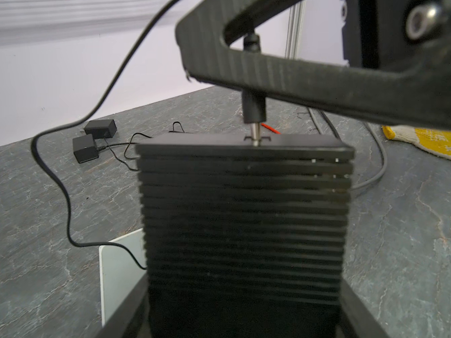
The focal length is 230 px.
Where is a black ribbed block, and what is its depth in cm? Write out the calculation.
Pixel: (275, 312)
Edge pixels: (145, 246), (344, 246)
Span in the image = 344 - 145 = 199 px
True span ~ 5.8 cm
Depth = focal length * true span / span in the image = 230 * 5.8 / 199 = 6.7 cm
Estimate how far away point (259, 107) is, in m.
0.07
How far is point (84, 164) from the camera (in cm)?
41.5
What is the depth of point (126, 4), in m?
0.52
